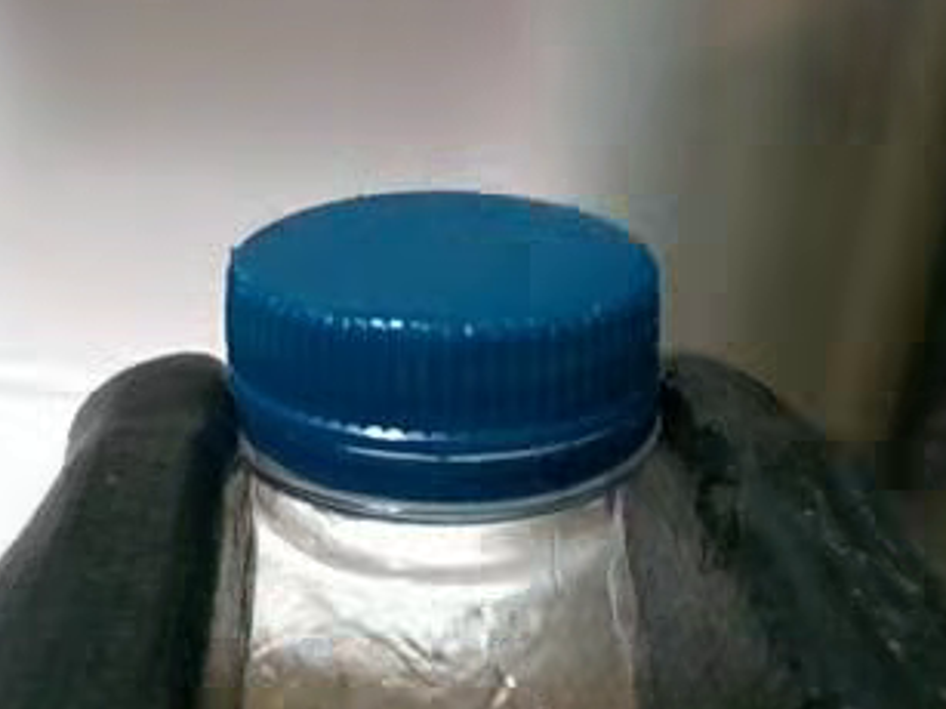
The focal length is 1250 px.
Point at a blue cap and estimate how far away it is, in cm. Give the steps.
Position in the image: (439, 346)
Opposite edges: (229, 346), (657, 346)
Size in the image = 657 − 229 = 428 px
Physical size ≈ 2.7 cm
Distance = focal length × physical size / size in the image = 1250 × 2.7 / 428 = 7.9 cm
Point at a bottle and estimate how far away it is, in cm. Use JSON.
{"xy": [439, 417], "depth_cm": 7.4}
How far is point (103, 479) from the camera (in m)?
0.073
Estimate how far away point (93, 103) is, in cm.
28.6
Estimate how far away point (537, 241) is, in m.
0.085
